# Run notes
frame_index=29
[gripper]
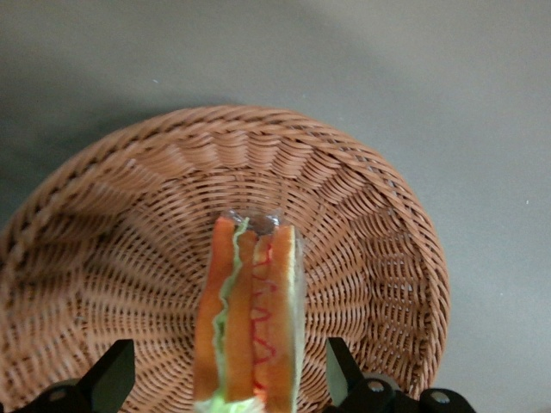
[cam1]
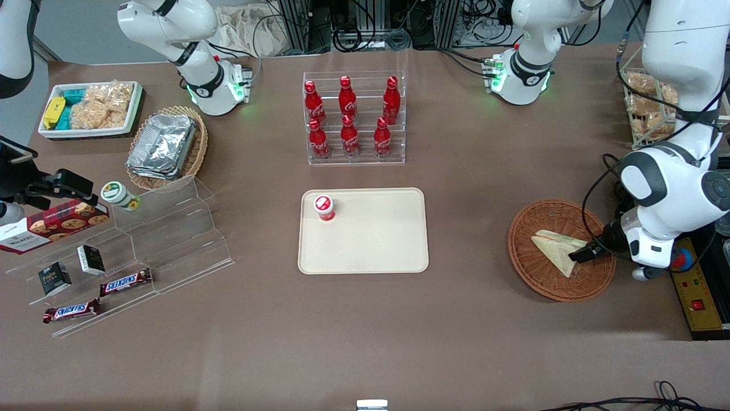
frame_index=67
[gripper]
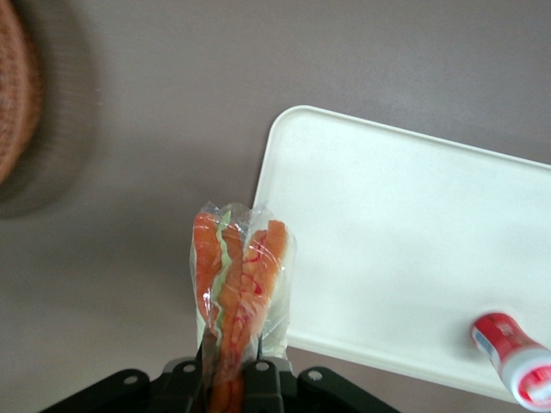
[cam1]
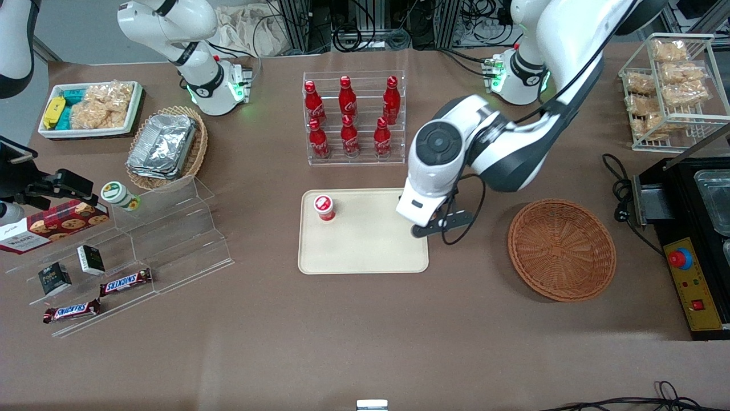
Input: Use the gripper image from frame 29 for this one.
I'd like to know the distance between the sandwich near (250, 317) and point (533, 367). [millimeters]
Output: around 332 mm
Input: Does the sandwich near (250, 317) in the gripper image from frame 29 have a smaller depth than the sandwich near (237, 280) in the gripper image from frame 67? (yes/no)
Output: no
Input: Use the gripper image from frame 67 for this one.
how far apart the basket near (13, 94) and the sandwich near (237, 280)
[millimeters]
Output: around 307 mm
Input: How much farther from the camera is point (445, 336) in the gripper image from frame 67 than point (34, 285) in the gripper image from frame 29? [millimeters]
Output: 196 mm
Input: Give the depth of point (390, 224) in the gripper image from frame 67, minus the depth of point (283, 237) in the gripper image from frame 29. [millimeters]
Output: 168 mm
